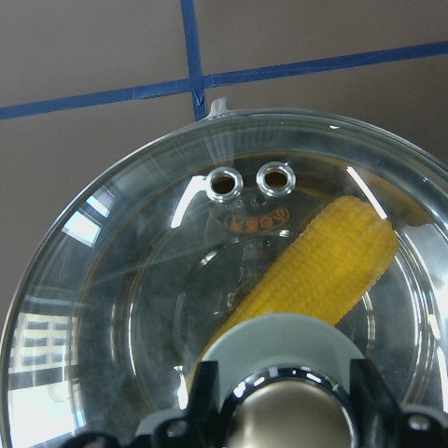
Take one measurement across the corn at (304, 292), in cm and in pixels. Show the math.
Actual size ≈ 4.9 cm
Edge pixels: (272, 264), (337, 322)
Size in the image = √((337 - 272)² + (322 - 264)²) = 87 px
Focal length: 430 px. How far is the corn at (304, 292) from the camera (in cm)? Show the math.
Distance = focal length · actual size / size in the image = 430 · 4.9 / 87 = 24.2 cm
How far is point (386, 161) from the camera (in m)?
0.21
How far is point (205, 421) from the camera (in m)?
0.12
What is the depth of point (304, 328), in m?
0.16
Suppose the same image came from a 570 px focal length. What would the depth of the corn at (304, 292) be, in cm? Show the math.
Distance = focal length · actual size / size in the image = 570 · 4.9 / 87 = 32.1 cm
